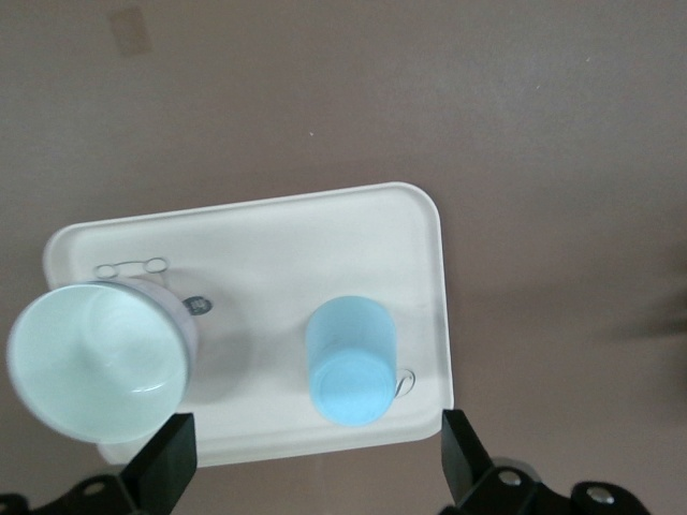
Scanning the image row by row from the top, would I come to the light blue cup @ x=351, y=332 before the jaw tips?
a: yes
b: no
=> a
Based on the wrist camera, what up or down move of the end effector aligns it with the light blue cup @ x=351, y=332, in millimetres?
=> up by 3 millimeters
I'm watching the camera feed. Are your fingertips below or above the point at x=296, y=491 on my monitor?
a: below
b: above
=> b
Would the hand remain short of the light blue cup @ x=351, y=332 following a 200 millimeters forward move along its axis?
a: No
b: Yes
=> a
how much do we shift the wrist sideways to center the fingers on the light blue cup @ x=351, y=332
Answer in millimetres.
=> right by 13 millimeters
